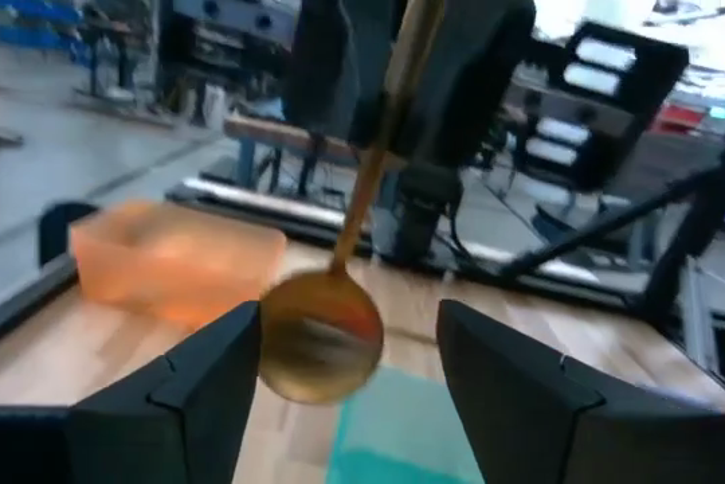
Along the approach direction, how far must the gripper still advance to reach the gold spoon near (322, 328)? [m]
approx. 0.006 m

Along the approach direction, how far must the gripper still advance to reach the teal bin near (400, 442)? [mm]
approx. 146 mm

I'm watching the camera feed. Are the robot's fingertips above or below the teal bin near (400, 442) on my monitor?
above

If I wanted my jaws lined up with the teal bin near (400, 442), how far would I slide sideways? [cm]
right: 5.0 cm

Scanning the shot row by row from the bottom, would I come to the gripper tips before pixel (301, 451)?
no

